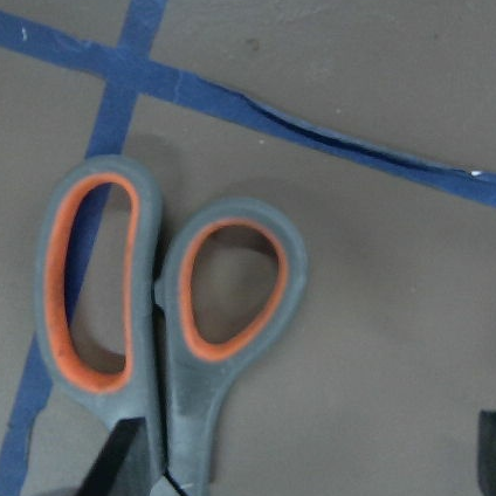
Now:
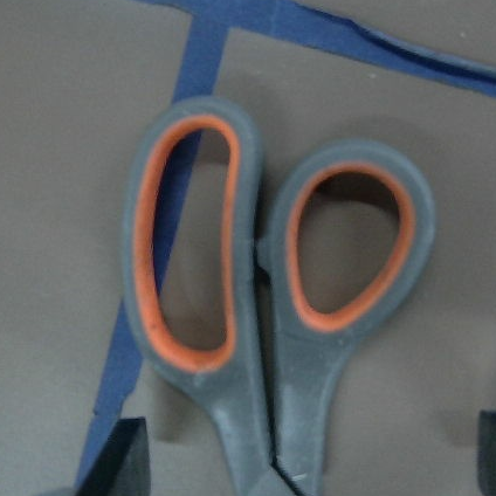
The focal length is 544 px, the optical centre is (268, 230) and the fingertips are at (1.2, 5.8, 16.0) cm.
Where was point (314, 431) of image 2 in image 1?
[199, 446]
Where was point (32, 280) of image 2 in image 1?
out of view
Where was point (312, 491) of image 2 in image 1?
out of view
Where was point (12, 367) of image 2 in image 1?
out of view
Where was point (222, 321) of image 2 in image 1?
[122, 349]
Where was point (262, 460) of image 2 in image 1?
[155, 470]
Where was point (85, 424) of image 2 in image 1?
[1, 436]
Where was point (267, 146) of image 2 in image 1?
[166, 200]
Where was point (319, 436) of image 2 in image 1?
[204, 451]
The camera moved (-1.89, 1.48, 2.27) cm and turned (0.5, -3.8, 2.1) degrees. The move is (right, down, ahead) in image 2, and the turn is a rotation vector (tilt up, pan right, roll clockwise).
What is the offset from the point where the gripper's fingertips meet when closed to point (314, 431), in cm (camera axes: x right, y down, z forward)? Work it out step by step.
Same point in image 1: (199, 446)
Lens distortion: small
With the camera's turn undone = (199, 446) rotated by (-0.5, 3.8, -2.1) degrees = (243, 452)
Parallax in x = 243 - 314 = -71 px
Pixels from centre = 243 - 268 = -25 px
Depth = (focal length × move right - pixels from centre × move ahead) / parallax = (544 × (-1.89) - (-25) × 2.27) / (-71) = (-1028.16 - (-56.75)) / (-71) = -971.41 / (-71) = 13.7 cm
Right of the camera = (x - centre x) × depth / focal length = (314 - 268) × 13.7 / 544 = 1.2 cm
Down from the camera = (y - centre y) × depth / focal length = (431 - 230) × 13.7 / 544 = 5.1 cm
From the fingertips = (right, down, depth) - fingertips = (1.2, 5.1, 13.7) - (1.2, 5.8, 16.0) = (0.0, -0.7, -2.3) cm
Is that point where the fingertips would close? yes
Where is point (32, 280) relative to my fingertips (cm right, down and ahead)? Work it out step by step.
Same point in image 1: out of view, so can't triangulate
Estimated depth ≈ 14.8 cm
Right of the camera = (x - centre x) × depth / focal length = (32 - 268) × 14.8 / 544 = -6.4 cm
Down from the camera = (y - centre y) × depth / focal length = (280 - 230) × 14.8 / 544 = 1.4 cm
From the fingertips = (right, down, depth) - fingertips = (-6.4, 1.4, 14.8) - (1.2, 5.8, 16.0) = (-7.6, -4.4, -1.2) cm
Is that point where the fingertips would close? no
